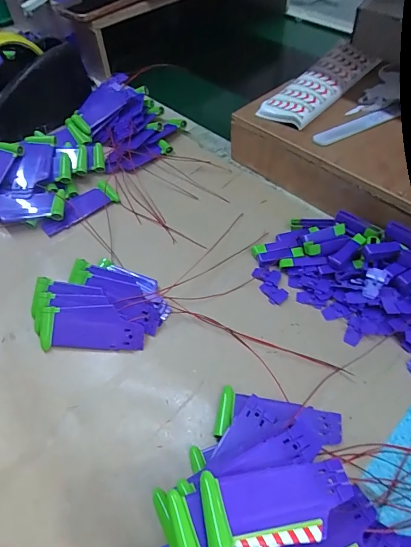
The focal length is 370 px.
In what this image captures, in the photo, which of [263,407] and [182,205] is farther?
[182,205]

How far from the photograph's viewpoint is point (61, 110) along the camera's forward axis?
51.1 centimetres

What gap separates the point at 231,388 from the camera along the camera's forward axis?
0.284 metres

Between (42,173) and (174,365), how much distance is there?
10.75 inches

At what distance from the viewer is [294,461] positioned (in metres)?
0.227

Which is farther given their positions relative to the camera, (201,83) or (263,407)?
(201,83)

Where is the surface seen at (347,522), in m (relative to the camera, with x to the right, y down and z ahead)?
(0.086, 0.152, 0.225)

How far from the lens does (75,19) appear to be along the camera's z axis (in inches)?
20.44

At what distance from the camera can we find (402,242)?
1.067 feet

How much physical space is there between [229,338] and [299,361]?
0.200 feet

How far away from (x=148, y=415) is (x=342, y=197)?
27.8 centimetres

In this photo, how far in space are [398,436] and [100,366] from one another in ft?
0.772

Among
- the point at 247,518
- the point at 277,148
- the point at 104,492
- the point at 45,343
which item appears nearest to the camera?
the point at 247,518

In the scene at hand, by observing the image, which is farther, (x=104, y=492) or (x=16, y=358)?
(x=16, y=358)

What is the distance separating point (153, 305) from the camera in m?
0.326

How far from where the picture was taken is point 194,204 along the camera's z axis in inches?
16.31

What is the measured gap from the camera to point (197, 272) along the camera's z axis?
13.73 inches

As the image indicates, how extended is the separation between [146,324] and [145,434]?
90 mm

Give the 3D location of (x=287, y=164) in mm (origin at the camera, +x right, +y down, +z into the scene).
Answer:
(89, -119, 403)

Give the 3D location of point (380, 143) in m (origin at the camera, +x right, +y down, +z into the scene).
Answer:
(0.178, -0.132, 0.374)

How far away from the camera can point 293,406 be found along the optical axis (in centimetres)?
27.5

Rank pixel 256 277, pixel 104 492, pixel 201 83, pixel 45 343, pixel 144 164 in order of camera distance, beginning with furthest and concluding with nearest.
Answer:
1. pixel 201 83
2. pixel 144 164
3. pixel 256 277
4. pixel 45 343
5. pixel 104 492

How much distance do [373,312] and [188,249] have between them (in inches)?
7.13
